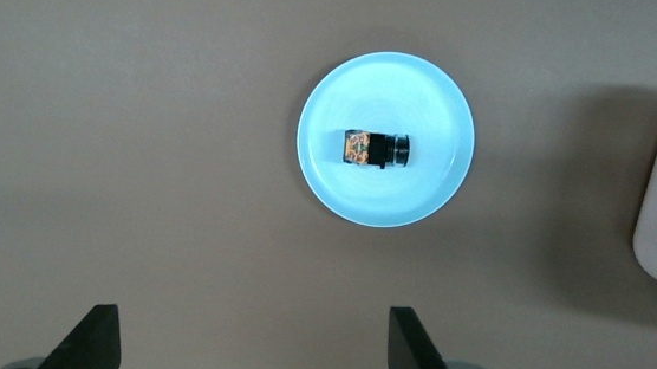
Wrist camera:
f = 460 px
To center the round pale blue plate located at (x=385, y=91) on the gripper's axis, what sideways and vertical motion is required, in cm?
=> right 12.1 cm and up 10.5 cm
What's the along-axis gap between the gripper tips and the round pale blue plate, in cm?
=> 33.9 cm
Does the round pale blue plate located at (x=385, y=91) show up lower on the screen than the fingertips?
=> no
